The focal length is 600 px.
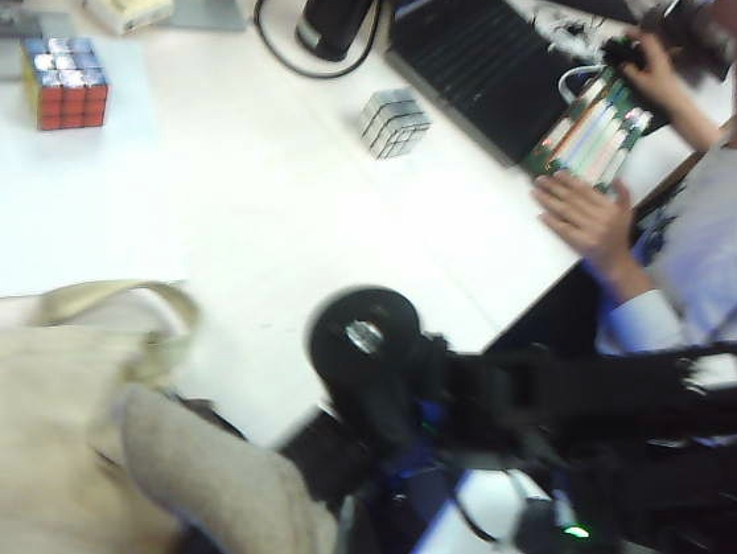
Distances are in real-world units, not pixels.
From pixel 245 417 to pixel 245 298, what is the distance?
0.11 metres

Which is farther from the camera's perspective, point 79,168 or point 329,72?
point 329,72

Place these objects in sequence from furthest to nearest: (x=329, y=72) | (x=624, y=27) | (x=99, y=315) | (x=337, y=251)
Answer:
(x=624, y=27), (x=329, y=72), (x=337, y=251), (x=99, y=315)

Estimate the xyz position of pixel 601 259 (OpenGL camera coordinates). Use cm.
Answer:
(32.5, 2.4, -82.6)

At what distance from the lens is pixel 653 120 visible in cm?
107.2

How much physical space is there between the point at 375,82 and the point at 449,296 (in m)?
0.33

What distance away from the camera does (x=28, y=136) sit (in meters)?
0.56

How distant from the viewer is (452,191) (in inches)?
30.27

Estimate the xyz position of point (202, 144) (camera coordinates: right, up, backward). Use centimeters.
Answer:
(-17.4, 13.9, -63.6)

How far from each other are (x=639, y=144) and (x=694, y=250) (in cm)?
33.5

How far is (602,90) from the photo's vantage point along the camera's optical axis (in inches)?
39.61

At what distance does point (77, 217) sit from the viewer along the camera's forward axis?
53.9cm

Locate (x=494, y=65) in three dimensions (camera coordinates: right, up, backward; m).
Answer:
(0.198, 0.331, -0.931)

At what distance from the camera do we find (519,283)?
2.418 ft

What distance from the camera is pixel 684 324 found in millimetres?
777

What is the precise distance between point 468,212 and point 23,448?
535 millimetres

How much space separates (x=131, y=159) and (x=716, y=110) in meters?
1.19

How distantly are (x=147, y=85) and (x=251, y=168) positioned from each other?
13.9cm

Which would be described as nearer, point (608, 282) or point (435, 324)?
point (435, 324)

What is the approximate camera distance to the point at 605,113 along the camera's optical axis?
3.203 ft

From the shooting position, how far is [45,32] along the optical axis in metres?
0.62

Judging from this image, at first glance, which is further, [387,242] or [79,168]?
[387,242]

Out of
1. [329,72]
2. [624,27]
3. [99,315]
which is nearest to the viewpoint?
[99,315]
